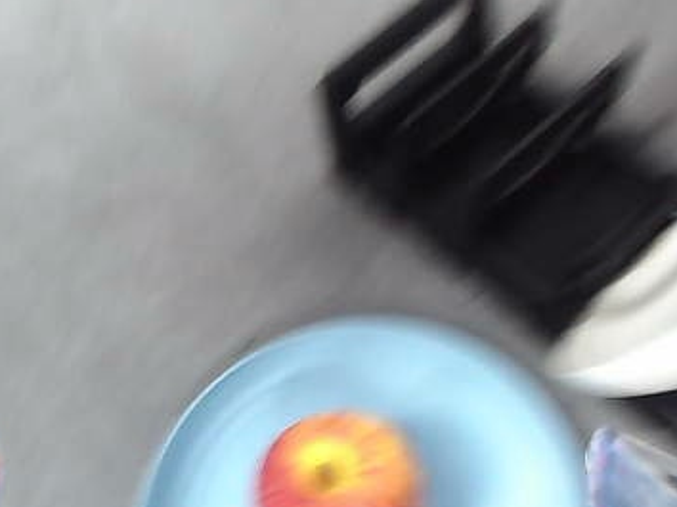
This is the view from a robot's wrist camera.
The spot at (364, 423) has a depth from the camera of 35 cm.
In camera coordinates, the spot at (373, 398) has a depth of 43 cm.
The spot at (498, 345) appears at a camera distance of 44 cm.
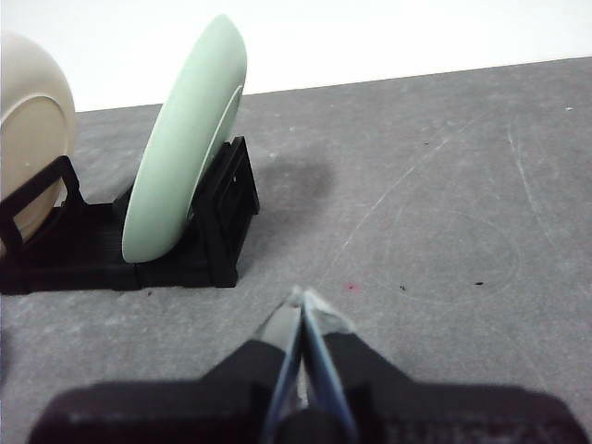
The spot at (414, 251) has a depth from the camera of 33 cm.
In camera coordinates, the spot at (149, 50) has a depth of 74 cm.
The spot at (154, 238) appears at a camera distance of 27 cm.
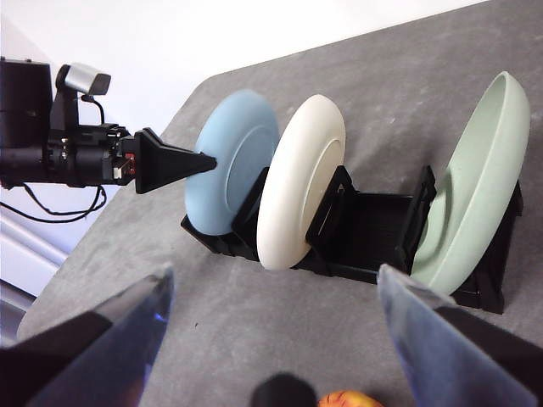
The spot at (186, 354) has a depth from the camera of 49 cm.
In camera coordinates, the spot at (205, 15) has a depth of 90 cm.
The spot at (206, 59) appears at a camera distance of 103 cm.
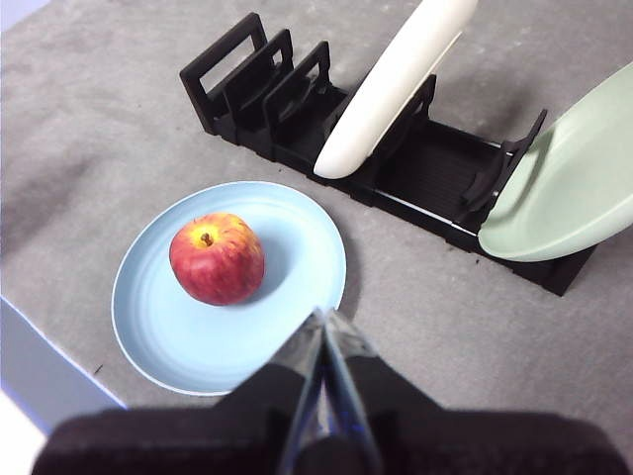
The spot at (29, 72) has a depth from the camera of 61 cm.
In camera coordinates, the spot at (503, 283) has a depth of 37 cm.
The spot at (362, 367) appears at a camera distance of 10 cm.
